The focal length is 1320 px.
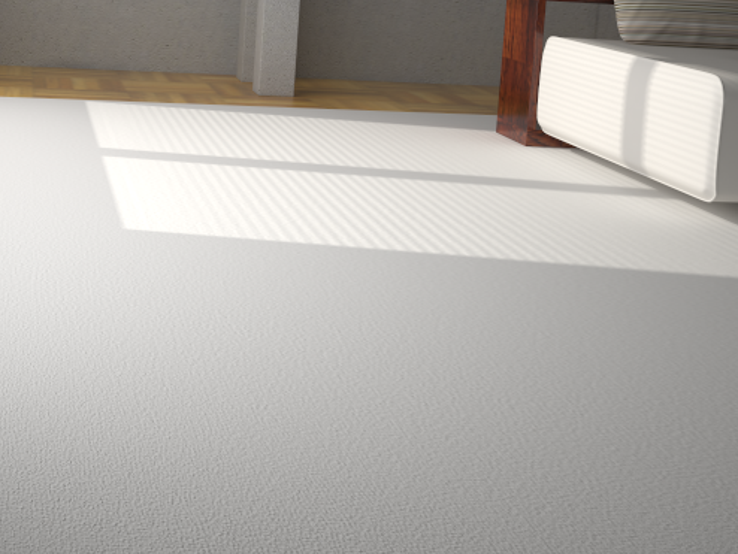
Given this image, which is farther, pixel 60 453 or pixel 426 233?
pixel 426 233

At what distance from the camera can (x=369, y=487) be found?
2.31 metres

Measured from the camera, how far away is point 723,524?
2295 millimetres

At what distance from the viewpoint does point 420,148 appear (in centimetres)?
583

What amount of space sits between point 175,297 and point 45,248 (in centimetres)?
57

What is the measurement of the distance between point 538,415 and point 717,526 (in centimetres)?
50

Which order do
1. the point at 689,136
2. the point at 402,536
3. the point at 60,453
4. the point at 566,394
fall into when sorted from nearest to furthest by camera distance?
the point at 402,536 → the point at 60,453 → the point at 566,394 → the point at 689,136

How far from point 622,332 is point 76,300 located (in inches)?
52.3

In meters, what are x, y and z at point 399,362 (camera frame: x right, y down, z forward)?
(0.07, 0.18, 2.96)

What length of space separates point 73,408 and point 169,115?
385cm

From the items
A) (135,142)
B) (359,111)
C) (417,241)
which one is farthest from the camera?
(359,111)

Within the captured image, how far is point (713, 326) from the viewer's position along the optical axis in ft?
11.3

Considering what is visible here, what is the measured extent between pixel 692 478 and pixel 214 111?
173 inches

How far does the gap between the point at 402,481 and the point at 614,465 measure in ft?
1.37

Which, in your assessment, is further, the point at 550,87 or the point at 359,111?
the point at 359,111

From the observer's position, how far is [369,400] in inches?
107

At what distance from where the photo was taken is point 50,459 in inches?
90.8

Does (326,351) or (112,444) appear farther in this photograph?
(326,351)

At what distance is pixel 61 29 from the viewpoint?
7749 millimetres

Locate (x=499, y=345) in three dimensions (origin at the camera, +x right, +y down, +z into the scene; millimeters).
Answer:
(300, 153, 3138)

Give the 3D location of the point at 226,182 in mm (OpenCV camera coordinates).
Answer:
(-514, -336, 4750)

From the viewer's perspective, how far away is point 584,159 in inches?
232

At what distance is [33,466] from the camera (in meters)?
2.27
